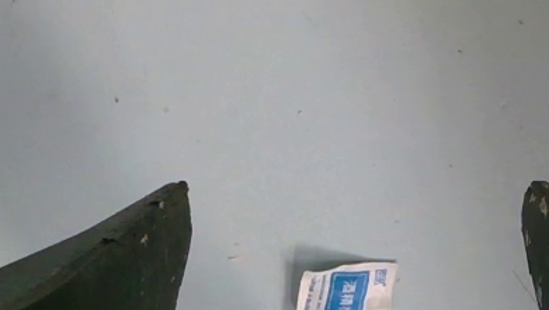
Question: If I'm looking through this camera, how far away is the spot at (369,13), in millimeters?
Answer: 240 millimeters

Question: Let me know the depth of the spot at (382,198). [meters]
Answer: 0.281 meters

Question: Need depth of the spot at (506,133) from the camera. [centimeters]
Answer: 26.9 centimeters

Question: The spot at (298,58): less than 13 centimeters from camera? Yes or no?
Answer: No

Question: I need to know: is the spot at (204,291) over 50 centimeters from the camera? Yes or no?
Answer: No

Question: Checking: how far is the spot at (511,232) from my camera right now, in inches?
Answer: 11.6 inches

